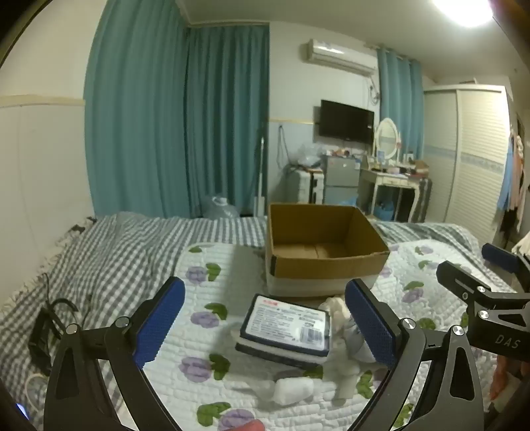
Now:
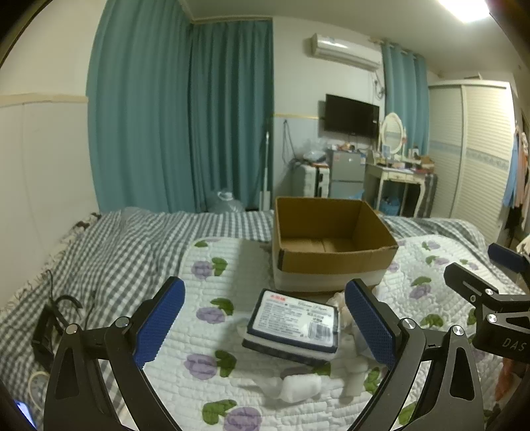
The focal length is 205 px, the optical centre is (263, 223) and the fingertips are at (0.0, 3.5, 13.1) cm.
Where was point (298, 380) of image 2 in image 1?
[291, 383]
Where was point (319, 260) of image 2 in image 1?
[310, 266]
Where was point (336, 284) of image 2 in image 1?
[327, 289]
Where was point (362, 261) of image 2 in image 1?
[353, 266]
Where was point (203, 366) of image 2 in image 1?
[197, 369]
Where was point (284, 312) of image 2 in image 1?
[276, 316]
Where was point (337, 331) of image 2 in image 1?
[329, 335]
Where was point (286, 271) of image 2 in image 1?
[278, 276]
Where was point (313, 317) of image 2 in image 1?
[305, 321]
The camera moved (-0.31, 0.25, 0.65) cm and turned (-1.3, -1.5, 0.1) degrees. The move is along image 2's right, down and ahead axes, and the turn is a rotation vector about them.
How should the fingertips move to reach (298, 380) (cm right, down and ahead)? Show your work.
Match in image 1: (291, 383)
Lens distortion: too large to triangulate
Estimated depth ~ 18.2 cm
Right of the camera ~ 4.1 cm
Down from the camera ~ 18.1 cm
Offset = (right, down, depth) - fingertips = (4.1, 18.1, 18.2) - (0.0, 3.5, 13.1) = (4.1, 14.6, 5.1) cm
Is that point where the fingertips would close? no
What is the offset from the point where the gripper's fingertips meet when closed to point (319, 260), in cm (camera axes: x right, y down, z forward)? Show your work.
Match in image 1: (310, 266)
Lens distortion: small
Corrected for the turn = (310, 266) rotated by (1.3, 1.5, -0.1) degrees = (316, 261)
Shift in x = 316 - 319 = -3 px, too small to triangulate
Estimated depth ~ 29.7 cm
Right of the camera ~ 8.5 cm
Down from the camera ~ 5.6 cm
Offset = (right, down, depth) - fingertips = (8.5, 5.6, 29.7) - (0.0, 3.5, 13.1) = (8.5, 2.1, 16.6) cm
Is that point where the fingertips would close? no
